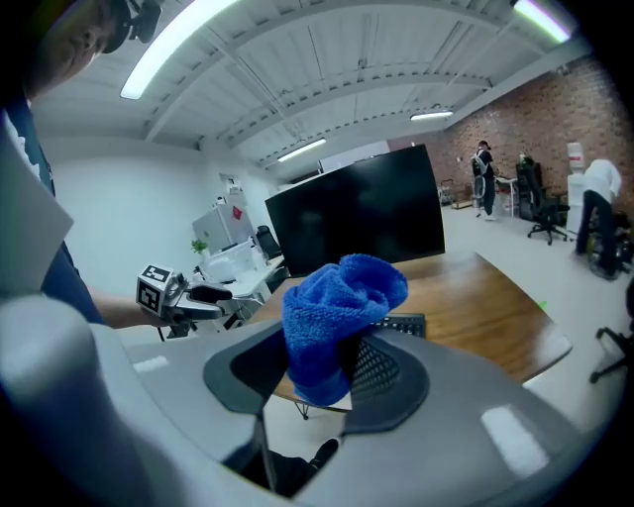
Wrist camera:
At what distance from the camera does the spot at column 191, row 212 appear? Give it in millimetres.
Roughly 1619 millimetres from the viewpoint.
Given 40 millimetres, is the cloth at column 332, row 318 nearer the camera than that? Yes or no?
No.
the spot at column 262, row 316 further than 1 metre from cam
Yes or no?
No.
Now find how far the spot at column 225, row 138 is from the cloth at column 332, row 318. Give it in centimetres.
Just about 338.8 centimetres.
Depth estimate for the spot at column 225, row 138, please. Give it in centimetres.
Depth: 211.4 centimetres.
